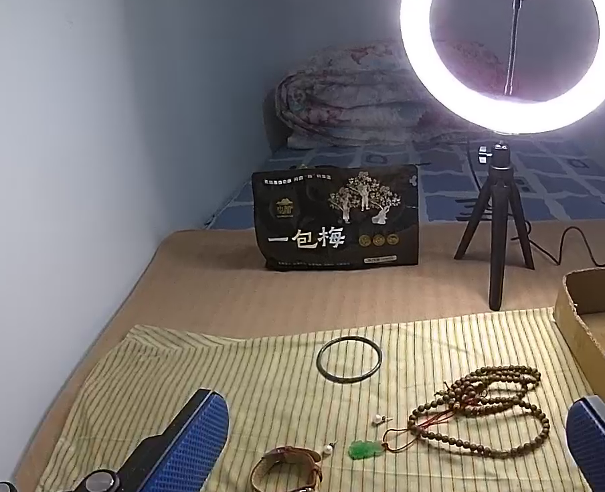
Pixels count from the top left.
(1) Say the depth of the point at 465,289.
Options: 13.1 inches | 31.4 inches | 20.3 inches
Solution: 20.3 inches
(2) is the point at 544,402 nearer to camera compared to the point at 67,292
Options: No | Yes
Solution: Yes
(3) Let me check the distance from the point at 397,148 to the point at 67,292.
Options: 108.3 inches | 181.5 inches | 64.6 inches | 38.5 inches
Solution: 38.5 inches
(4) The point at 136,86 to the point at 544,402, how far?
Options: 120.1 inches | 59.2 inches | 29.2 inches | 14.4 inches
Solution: 29.2 inches
